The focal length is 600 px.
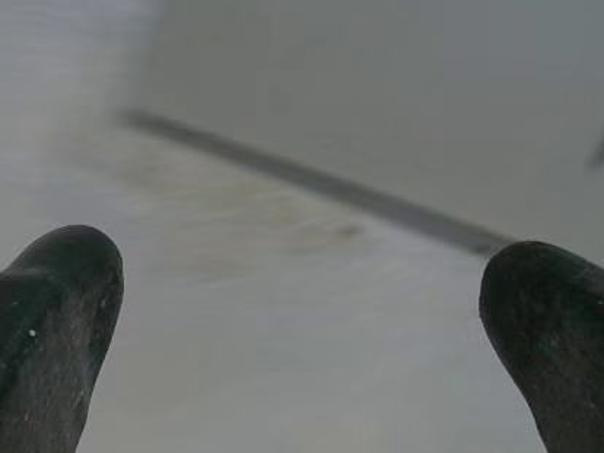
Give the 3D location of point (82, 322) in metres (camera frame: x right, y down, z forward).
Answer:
(-0.030, 0.013, 0.080)

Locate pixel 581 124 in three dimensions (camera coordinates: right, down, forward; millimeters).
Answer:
(98, -36, 212)

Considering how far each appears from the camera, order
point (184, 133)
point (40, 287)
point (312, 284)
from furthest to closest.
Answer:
point (312, 284) > point (184, 133) > point (40, 287)

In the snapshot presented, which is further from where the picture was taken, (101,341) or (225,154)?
(225,154)

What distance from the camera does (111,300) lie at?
93 mm

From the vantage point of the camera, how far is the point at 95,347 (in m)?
0.088

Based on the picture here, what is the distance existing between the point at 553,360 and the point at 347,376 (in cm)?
17.7

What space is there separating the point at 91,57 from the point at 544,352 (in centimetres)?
15.6

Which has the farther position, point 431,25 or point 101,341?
point 431,25

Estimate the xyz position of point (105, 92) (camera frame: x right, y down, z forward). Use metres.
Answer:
(-0.064, -0.043, 0.187)

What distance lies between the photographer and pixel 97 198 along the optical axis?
0.203 metres

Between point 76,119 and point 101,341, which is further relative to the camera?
point 76,119

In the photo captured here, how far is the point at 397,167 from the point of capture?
0.213 metres

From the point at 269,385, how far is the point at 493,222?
0.370 ft

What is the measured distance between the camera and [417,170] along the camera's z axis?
21.4cm

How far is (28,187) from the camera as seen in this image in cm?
19.8

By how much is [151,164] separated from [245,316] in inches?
2.85

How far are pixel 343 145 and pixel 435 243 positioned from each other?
5.5 cm

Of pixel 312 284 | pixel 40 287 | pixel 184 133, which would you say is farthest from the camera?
pixel 312 284

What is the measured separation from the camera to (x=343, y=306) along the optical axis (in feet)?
0.782

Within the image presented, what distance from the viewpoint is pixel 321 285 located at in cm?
23.3

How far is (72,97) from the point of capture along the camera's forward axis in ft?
0.611
